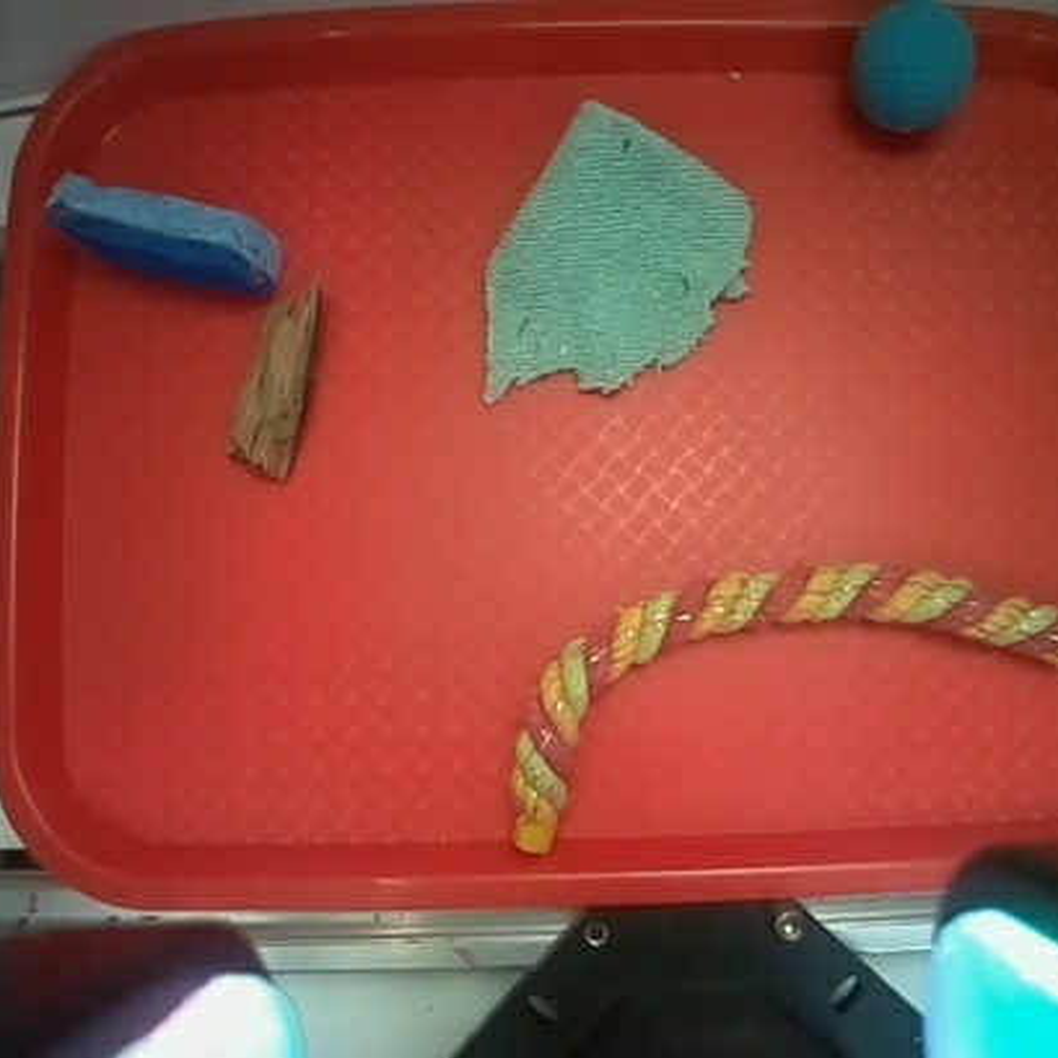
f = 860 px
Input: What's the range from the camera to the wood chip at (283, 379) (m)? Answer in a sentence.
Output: Measured from the camera, the wood chip at (283, 379) is 0.272 m away.
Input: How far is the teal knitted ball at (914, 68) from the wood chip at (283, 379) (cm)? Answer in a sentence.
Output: In the real scene, the teal knitted ball at (914, 68) and the wood chip at (283, 379) are separated by 22.7 cm, point to point.
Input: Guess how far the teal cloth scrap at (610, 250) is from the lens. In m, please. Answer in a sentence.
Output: The z-distance from the camera to the teal cloth scrap at (610, 250) is 0.278 m.
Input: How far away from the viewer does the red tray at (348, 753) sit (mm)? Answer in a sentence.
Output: From the viewpoint of this photo, the red tray at (348, 753) is 272 mm away.
